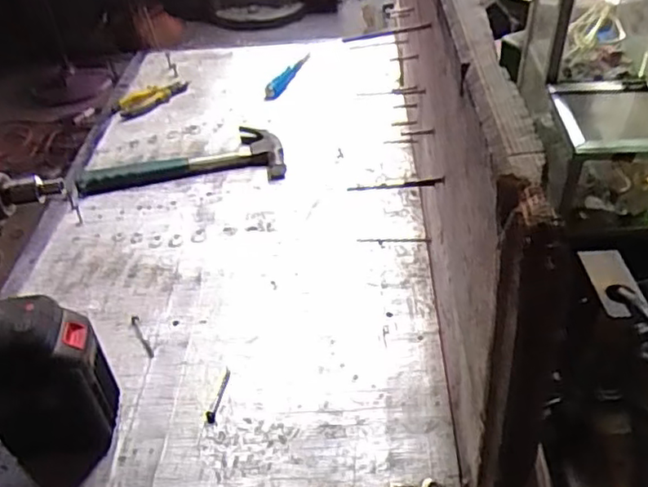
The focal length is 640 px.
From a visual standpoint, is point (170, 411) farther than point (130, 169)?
No

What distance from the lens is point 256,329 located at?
78.9 centimetres

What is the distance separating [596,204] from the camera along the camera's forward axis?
2.272 ft

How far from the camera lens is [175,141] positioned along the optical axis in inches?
43.97

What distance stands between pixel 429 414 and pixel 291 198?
41.9 cm

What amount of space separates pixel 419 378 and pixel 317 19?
3.410 ft

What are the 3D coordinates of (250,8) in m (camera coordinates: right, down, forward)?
(-0.163, -0.524, 1.430)

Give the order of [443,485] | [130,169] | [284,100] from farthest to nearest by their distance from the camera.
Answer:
[284,100]
[130,169]
[443,485]

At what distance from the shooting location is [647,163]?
2.419 ft

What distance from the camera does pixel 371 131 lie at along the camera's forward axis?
1.019 metres

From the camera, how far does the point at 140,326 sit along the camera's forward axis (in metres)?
0.798

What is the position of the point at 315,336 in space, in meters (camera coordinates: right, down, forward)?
(-0.010, 0.112, 0.774)

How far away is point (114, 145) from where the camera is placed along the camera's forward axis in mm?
1120

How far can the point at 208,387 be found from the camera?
728 mm

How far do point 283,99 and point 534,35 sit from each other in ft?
1.736

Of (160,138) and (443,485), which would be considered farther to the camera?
(160,138)

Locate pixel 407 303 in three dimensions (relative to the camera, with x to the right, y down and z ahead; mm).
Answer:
(105, 75, 804)

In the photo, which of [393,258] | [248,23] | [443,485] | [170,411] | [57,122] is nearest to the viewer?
[443,485]

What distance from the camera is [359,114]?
104.7 cm

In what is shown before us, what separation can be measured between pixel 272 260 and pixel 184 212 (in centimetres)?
18.5

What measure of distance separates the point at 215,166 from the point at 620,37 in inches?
23.90

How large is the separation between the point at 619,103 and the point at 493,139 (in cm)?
59.9
